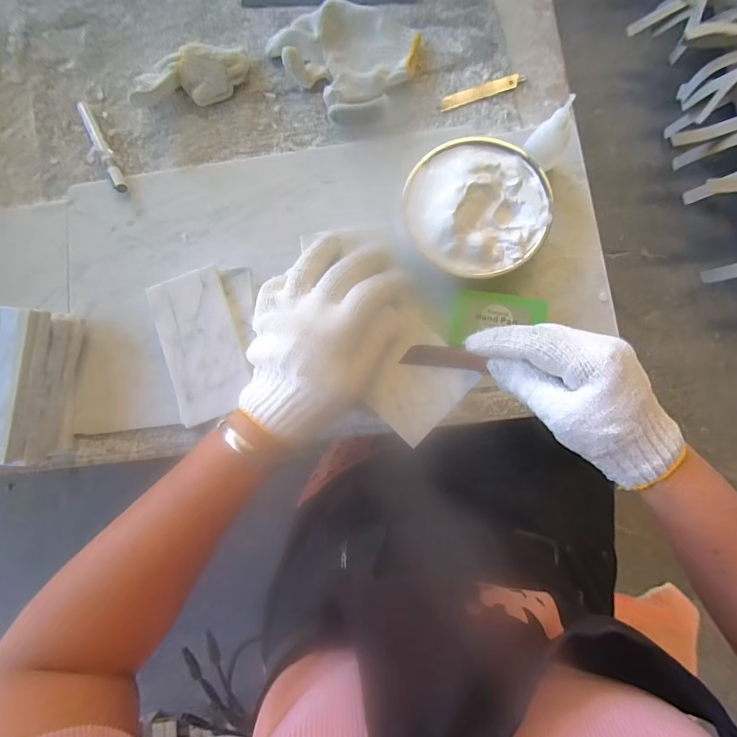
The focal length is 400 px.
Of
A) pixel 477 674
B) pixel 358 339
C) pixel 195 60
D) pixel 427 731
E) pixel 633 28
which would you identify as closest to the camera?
pixel 427 731

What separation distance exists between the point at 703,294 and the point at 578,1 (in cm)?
138.5

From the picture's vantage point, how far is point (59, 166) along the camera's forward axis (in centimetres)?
49.6

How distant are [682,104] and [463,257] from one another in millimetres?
1349

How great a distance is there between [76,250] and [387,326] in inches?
16.45

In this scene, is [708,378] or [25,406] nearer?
[25,406]

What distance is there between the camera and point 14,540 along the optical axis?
1.321 metres

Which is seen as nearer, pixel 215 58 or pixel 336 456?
pixel 215 58

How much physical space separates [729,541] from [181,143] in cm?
64.6

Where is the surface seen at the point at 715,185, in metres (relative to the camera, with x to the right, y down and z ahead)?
(0.961, -0.508, 1.098)

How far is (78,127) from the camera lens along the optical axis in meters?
0.500

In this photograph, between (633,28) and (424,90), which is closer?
(424,90)

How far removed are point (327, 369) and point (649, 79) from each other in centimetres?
164.4

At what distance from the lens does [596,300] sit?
43.2 centimetres

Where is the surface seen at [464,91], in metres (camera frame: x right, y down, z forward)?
(0.114, -0.329, 0.470)

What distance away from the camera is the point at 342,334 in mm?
277

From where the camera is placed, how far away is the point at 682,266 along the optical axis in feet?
3.934

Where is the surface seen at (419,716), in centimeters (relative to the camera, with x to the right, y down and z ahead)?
(2.4, 16.2, 18.5)

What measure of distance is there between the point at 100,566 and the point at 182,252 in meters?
0.343

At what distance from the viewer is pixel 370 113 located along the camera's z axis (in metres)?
0.449

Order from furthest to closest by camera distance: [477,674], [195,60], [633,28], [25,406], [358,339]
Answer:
1. [633,28]
2. [195,60]
3. [25,406]
4. [358,339]
5. [477,674]

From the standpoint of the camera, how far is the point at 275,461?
289 millimetres

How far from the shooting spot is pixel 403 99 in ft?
1.533
